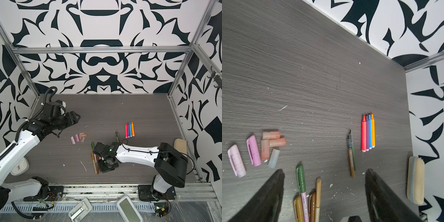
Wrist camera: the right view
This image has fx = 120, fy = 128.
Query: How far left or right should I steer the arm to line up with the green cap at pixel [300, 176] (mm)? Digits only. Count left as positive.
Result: 52
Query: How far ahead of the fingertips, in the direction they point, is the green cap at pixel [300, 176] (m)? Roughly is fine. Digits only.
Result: 0.13
